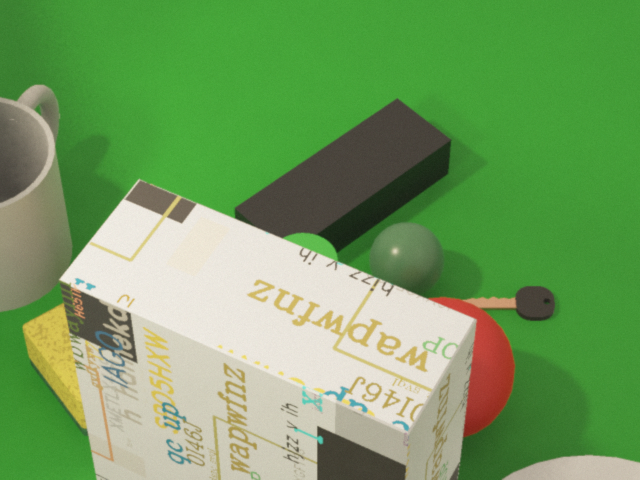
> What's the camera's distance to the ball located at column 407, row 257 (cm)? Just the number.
89.4
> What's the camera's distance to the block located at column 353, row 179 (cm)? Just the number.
93.8
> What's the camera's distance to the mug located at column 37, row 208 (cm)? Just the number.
87.6
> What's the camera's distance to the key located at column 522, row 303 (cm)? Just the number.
91.6
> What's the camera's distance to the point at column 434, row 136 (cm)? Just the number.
95.8
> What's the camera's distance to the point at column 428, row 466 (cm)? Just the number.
70.0
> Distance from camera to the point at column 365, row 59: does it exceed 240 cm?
no
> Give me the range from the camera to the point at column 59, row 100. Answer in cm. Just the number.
101.5
